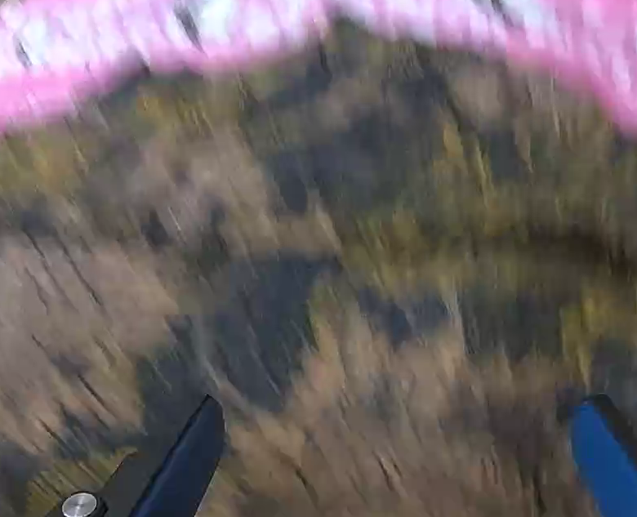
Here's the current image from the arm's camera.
3D distance between pixel x=570, y=501 and pixel x=406, y=220 ... 11 cm
dist pixel x=616, y=109 to pixel x=518, y=143 ... 8 cm
pixel x=518, y=143 camera distance ... 18 cm
spatial distance pixel x=255, y=406 to pixel x=398, y=381 ... 4 cm
depth order pixel x=570, y=501 vs pixel x=616, y=109 - farther ... Pixel x=616, y=109
